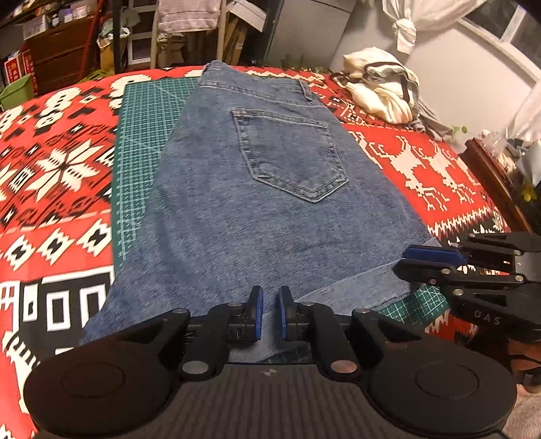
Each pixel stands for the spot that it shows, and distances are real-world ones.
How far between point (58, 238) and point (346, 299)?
24.2cm

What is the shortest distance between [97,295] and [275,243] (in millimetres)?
143

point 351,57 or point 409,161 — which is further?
point 351,57

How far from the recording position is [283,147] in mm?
250

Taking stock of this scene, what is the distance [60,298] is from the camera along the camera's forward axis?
136 mm

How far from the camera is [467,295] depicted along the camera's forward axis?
0.413 feet

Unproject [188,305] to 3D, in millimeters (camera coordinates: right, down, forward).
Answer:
(-52, 44, 149)

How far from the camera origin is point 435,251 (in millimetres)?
185

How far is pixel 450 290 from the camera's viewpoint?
145 mm

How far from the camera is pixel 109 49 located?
956mm

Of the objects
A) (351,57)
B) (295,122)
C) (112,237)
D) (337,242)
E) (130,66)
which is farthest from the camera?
(130,66)

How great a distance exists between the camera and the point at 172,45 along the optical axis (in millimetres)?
1152

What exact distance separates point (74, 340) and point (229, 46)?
174.1 centimetres

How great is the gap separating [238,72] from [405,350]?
14.31 inches

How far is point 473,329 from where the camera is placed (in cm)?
20.5

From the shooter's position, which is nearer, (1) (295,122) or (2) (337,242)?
(2) (337,242)

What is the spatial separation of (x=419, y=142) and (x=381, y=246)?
0.322 m

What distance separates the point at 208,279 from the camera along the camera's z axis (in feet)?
0.542

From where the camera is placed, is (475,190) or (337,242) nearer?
(337,242)

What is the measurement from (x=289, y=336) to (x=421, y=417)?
0.230ft

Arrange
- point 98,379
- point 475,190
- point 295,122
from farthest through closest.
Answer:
point 475,190 → point 295,122 → point 98,379

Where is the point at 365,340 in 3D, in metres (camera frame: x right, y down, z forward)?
(0.033, 0.036, 0.077)

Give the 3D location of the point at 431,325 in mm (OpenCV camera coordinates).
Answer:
(155, 87, 196)
